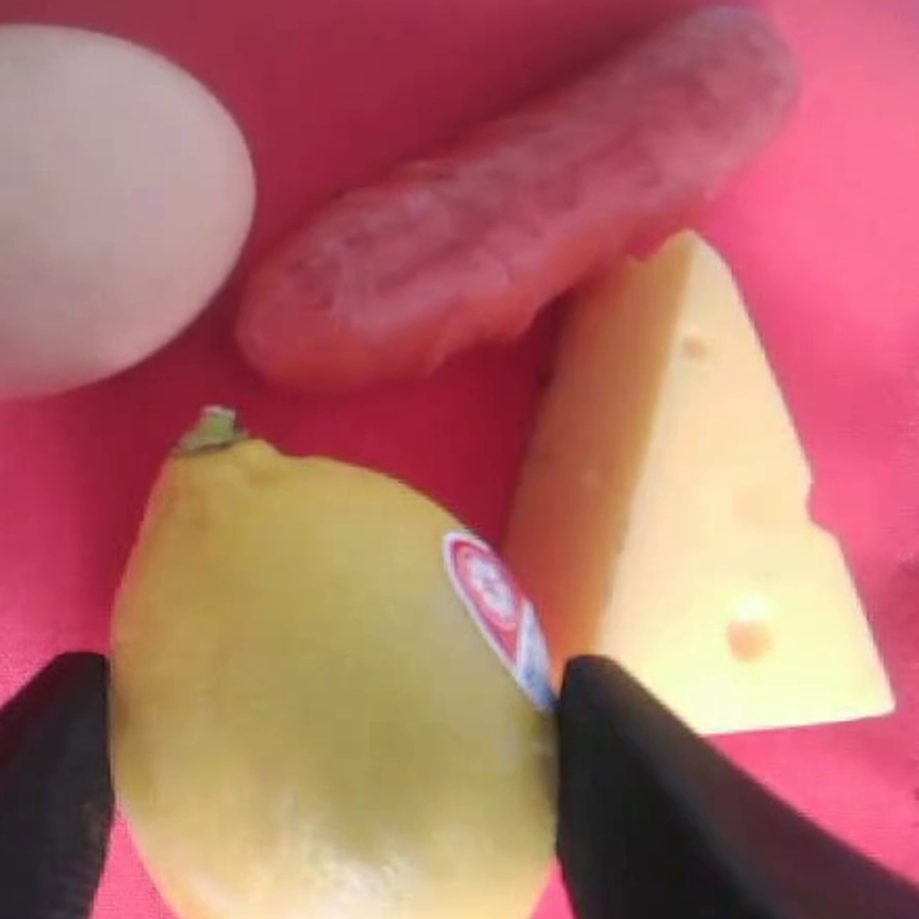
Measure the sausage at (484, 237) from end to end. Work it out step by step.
Real span ≈ 8.9 cm
Opposite edges: (248, 363), (796, 71)
Span in pixels = √((796 − 248)² + (363 − 71)²) = 621 px
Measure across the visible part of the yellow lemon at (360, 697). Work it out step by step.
Real span ≈ 4.7 cm
Opposite edges: (111, 697), (549, 697)
Span in pixels = 549 − 111 = 438 px
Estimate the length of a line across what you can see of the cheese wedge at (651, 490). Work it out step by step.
Real span ≈ 6.3 cm
Opposite edges: (581, 305), (741, 729)
Span in pixels = √((741 − 581)² + (729 − 305)²) = 453 px
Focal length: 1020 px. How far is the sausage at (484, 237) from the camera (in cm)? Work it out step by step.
Depth = focal length × real span / span in pixels = 1020 × 8.9 / 621 = 14.6 cm
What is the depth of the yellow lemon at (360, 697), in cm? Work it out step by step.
Depth = focal length × real span / span in pixels = 1020 × 4.7 / 438 = 10.9 cm
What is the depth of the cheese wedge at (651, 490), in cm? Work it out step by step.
Depth = focal length × real span / span in pixels = 1020 × 6.3 / 453 = 14.2 cm
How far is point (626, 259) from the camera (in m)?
0.147
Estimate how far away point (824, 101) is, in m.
0.170
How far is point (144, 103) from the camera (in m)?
0.114
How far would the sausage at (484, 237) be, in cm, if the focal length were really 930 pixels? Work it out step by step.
Depth = focal length × real span / span in pixels = 930 × 8.9 / 621 = 13.3 cm
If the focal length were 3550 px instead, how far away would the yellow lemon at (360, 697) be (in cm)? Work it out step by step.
Depth = focal length × real span / span in pixels = 3550 × 4.7 / 438 = 38.1 cm
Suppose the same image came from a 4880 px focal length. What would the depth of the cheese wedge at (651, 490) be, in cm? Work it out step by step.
Depth = focal length × real span / span in pixels = 4880 × 6.3 / 453 = 67.9 cm
